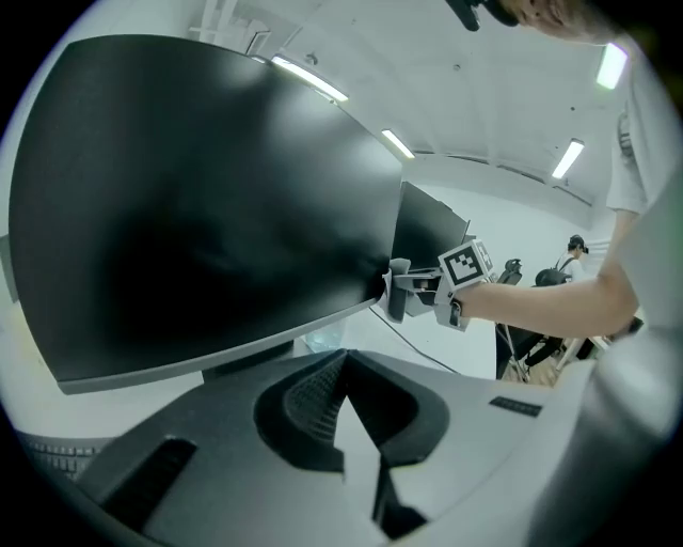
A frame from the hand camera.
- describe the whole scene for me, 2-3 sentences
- A fisheye view of a bright white room, with a large dark monitor on a white desk filling the left side and another monitor behind it. On the right, a person in a light short-sleeved top reaches toward the monitor's edge with a gripper device that carries a black and white marker cube. Another person is in the background, and a dark gripper is in the foreground.
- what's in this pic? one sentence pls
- A person holds a gripper device with a marker cube at the edge of a large dark monitor on a white desk, seen through a fisheye lens.
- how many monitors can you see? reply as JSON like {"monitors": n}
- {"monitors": 2}
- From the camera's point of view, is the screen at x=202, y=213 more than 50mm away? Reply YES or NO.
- YES
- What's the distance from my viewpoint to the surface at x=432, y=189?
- approx. 3835mm
